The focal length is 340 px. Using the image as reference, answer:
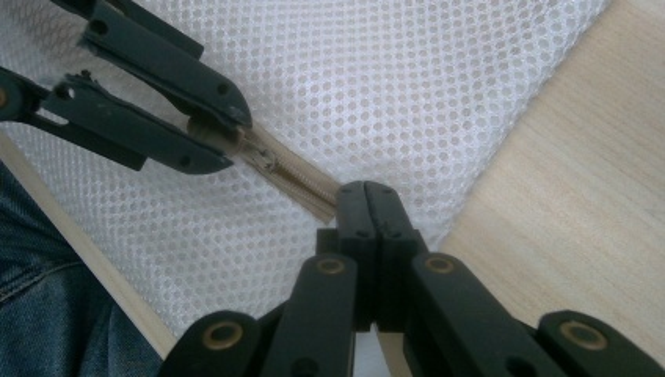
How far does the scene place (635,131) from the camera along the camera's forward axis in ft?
0.339

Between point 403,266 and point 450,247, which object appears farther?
point 450,247

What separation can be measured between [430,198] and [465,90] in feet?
0.123

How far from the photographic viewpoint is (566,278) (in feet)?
0.338

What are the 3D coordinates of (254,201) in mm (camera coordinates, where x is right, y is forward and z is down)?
(-26, 113, 5)

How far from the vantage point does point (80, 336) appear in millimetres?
194

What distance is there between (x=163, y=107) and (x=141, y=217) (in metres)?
0.040

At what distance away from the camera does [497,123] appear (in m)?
0.107

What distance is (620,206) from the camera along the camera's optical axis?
102mm

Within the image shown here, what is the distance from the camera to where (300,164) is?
113 mm

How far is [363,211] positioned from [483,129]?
55mm

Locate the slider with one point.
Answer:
[268, 162]

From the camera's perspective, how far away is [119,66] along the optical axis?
0.077 meters

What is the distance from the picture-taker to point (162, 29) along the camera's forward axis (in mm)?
87

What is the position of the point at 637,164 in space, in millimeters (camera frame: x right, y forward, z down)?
(92, 102, -7)

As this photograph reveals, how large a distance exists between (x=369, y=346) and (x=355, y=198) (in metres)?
0.038

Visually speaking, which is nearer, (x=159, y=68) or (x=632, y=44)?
(x=159, y=68)

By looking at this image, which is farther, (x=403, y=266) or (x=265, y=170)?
(x=265, y=170)
